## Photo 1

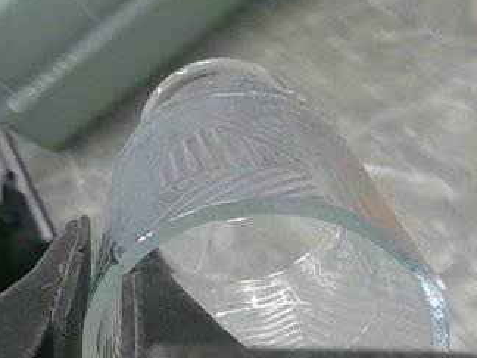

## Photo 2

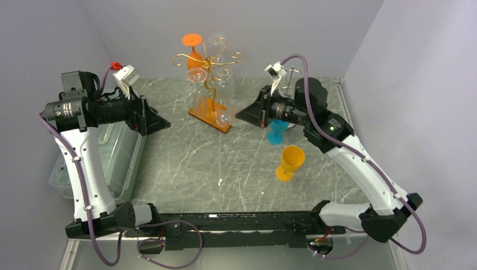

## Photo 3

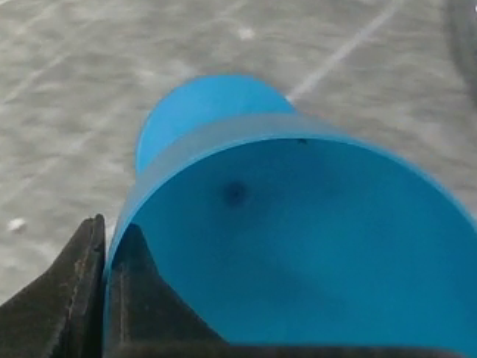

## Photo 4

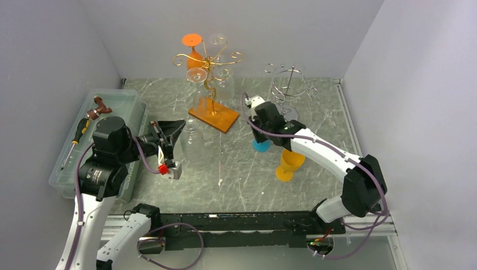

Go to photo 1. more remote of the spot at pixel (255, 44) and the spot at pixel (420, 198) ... the spot at pixel (255, 44)
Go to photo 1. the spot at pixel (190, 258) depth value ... 17.2 centimeters
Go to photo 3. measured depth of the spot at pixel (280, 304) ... 17.0 centimeters
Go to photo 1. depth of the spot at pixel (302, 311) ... 16.8 centimeters
